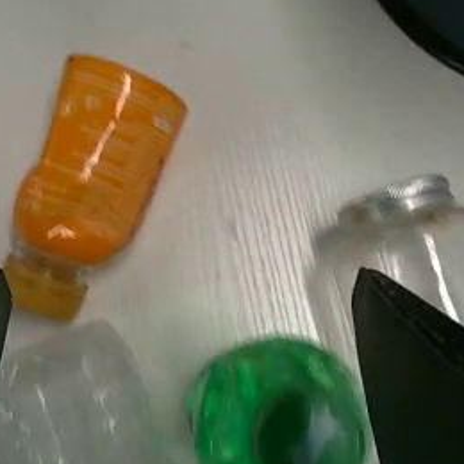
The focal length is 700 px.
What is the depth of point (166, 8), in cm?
38.4
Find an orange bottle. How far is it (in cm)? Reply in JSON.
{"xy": [93, 172], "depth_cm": 30.6}
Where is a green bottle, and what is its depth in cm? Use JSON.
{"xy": [277, 425], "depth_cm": 18.6}
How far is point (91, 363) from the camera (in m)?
0.34
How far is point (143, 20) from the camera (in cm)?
38.1
